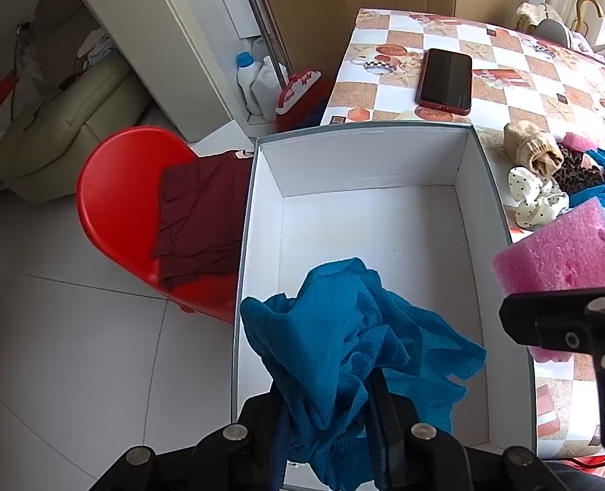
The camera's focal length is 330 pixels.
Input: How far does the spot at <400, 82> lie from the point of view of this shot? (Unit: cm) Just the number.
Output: 43.4
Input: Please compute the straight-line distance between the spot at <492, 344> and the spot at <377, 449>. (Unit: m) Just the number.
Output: 0.220
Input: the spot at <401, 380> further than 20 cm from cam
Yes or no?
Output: no
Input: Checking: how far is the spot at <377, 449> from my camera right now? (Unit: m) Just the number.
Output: 0.069
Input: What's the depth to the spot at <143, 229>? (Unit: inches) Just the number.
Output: 26.3
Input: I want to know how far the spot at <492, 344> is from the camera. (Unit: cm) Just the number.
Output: 23.3
